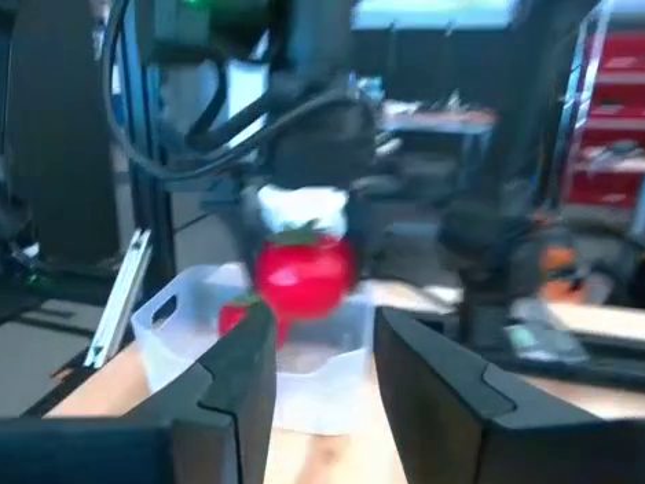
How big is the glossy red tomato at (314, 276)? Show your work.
Real size ≈ 6.8 cm
Edge pixels: (256, 286), (354, 270)
Apparent size = √((354 - 256)² + (286 - 270)²) = 99 px
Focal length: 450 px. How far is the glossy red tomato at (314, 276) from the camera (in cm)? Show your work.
Distance from the camera = focal length × real size / apparent size = 450 × 6.8 / 99 = 30.9 cm
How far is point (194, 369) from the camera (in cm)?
7.3
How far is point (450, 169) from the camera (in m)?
0.29
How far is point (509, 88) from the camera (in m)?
0.39
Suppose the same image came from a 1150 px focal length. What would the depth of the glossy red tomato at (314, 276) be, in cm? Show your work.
Distance from the camera = focal length × real size / apparent size = 1150 × 6.8 / 99 = 79.0 cm
